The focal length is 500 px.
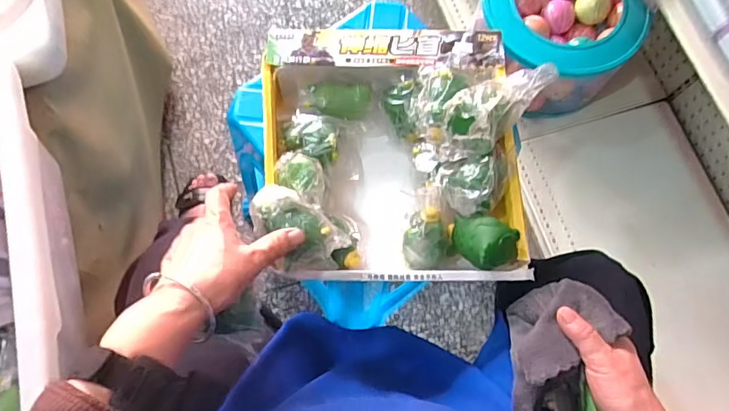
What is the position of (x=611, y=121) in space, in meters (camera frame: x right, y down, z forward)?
(0.513, -0.174, 1.029)

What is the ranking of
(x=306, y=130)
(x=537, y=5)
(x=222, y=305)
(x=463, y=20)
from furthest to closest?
(x=463, y=20), (x=537, y=5), (x=306, y=130), (x=222, y=305)

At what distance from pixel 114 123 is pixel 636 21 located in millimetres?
931

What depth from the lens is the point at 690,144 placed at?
1.033 m

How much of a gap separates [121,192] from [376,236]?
0.426 metres

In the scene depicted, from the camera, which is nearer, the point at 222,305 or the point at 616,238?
the point at 222,305

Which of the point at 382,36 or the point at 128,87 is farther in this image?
the point at 128,87

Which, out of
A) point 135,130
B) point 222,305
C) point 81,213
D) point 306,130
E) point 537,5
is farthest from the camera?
point 537,5

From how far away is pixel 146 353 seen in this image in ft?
1.057

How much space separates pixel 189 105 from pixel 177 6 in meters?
0.294

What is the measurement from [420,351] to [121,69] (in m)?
0.696

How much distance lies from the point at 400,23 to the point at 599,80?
51.6 centimetres

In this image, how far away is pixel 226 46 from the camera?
122.9 centimetres

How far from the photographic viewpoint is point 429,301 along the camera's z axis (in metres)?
1.034

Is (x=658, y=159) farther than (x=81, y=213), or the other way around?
(x=658, y=159)

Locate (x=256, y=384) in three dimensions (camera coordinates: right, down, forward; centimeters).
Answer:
(-9.5, 15.8, 43.9)

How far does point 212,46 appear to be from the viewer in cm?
122.7

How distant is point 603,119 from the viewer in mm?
1031

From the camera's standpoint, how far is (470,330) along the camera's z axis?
1.011 m

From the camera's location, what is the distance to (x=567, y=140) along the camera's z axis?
3.329 feet

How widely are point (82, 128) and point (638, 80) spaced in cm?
108.0

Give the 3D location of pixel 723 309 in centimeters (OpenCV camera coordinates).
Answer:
(65.9, 19.0, 91.2)

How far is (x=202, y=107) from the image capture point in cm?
116.6
